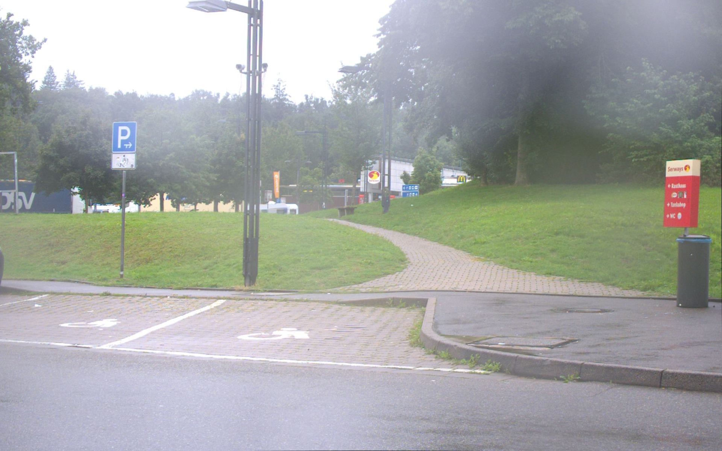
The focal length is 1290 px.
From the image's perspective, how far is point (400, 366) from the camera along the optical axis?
502 inches

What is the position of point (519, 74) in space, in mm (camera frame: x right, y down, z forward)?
(5809, -5257, 46396)

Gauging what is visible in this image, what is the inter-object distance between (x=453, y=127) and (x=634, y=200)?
13.3m

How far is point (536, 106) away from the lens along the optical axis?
4623 cm

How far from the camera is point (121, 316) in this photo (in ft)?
61.1

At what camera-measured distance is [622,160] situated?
1880 inches

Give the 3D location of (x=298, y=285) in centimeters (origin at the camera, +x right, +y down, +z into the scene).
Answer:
(-109, 114, 2317)

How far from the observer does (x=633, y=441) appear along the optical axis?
8526mm

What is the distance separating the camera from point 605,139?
157 feet

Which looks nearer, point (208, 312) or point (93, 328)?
point (93, 328)

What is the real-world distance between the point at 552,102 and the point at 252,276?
22946 mm

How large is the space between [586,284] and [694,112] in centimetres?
2028

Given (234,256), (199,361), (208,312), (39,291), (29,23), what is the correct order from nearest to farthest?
(199,361)
(208,312)
(39,291)
(234,256)
(29,23)

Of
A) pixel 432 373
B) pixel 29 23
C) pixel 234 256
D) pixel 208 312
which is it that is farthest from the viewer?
pixel 29 23

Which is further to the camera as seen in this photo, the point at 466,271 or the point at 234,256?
the point at 234,256

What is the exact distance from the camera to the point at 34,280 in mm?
25549

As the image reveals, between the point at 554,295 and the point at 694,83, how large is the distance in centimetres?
2220

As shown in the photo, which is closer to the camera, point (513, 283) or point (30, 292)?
point (513, 283)

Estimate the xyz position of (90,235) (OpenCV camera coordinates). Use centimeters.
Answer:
(-639, 36, 3070)

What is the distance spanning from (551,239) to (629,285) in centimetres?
765

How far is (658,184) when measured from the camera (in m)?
41.0

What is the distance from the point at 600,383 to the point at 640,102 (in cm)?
3354

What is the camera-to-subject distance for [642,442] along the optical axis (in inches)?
332
